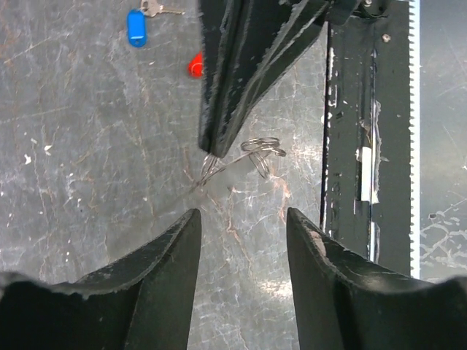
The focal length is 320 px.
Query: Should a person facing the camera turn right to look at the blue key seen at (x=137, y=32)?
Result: yes
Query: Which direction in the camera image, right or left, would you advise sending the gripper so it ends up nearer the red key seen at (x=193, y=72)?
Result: left
